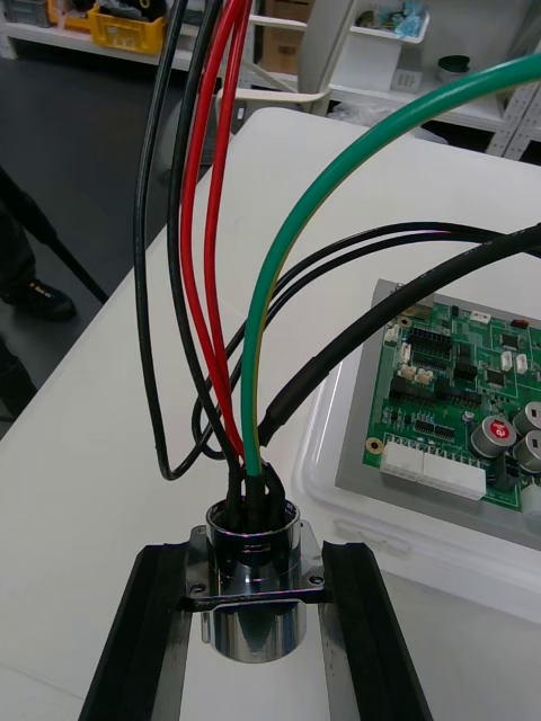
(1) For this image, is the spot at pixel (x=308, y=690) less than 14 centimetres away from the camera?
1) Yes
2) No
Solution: 2)
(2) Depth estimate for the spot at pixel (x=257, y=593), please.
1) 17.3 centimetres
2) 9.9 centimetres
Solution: 2)
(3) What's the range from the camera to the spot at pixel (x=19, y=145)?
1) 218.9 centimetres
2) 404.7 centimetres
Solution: 1)
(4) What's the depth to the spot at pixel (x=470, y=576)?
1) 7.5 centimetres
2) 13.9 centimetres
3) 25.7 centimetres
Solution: 3)
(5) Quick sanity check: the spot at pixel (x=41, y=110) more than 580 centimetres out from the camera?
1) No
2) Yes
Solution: 1)
